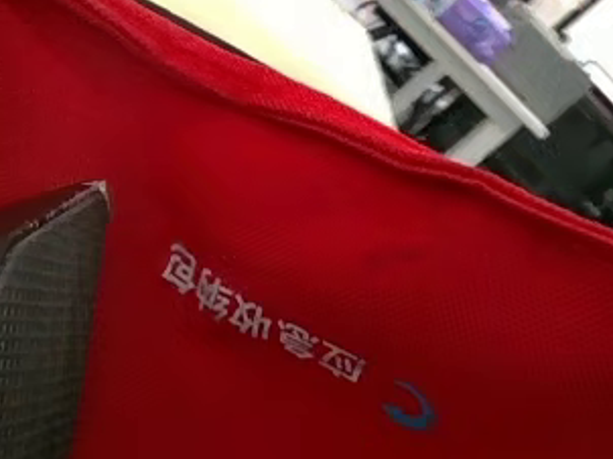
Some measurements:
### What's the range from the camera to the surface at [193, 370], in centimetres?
About 10.7cm.

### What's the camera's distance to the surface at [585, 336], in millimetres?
90mm from the camera.

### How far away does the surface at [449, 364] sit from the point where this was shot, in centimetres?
Its depth is about 9.7cm.

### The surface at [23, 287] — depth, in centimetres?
Estimated at 7.3cm.

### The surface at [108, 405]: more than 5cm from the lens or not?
yes

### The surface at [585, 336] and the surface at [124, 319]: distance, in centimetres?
Looks like 5.7cm.

